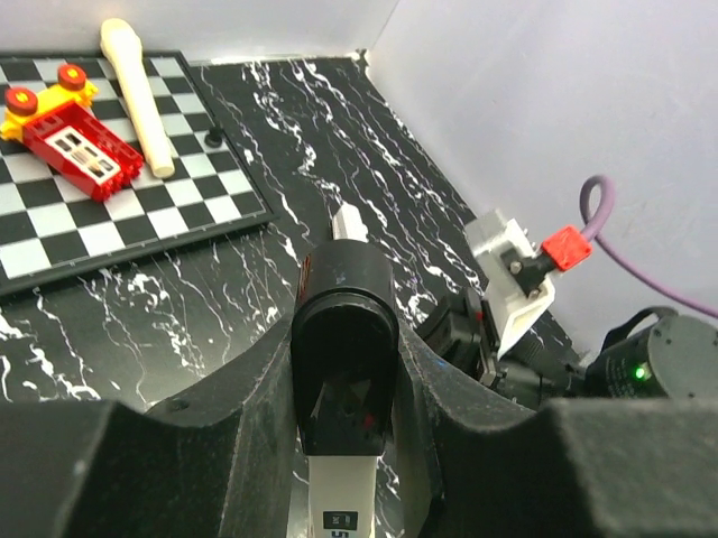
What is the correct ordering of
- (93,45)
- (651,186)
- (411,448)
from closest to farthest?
(411,448)
(93,45)
(651,186)

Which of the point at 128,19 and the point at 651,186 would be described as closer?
the point at 128,19

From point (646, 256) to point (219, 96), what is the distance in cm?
69.8

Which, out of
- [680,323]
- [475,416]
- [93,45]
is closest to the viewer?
[475,416]

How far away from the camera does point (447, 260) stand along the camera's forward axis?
2.377 ft

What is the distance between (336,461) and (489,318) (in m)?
0.16

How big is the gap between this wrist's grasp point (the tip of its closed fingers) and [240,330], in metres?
0.38

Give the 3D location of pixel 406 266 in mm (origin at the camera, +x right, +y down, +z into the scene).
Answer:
(86, -10, 675)

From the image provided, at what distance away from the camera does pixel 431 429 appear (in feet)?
0.24

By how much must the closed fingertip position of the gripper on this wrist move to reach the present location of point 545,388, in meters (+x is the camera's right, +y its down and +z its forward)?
(0.120, 0.052, 0.116)

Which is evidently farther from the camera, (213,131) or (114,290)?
(213,131)

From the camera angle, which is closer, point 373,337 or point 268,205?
point 373,337

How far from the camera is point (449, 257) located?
0.73m

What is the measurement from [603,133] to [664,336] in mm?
545

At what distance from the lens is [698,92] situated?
56.3cm

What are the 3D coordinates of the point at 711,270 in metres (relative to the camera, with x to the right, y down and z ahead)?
(0.505, -0.003, 0.607)

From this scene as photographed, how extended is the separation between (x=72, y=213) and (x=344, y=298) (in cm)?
47.2

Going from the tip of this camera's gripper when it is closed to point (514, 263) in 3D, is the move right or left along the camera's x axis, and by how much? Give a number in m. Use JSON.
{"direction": "right", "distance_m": 0.085}

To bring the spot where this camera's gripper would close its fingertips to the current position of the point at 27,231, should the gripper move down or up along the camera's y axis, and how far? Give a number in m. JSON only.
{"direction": "up", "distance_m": 0.060}

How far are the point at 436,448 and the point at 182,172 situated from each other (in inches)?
21.93

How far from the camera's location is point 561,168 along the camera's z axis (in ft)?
2.34

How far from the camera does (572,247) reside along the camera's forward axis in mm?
217

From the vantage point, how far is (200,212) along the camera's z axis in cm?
53.6

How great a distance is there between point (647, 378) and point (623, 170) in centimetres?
54.5

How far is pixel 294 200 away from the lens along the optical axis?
64.1 cm

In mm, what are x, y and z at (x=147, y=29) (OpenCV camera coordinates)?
(-285, -341, 609)

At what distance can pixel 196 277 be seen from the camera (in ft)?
1.69
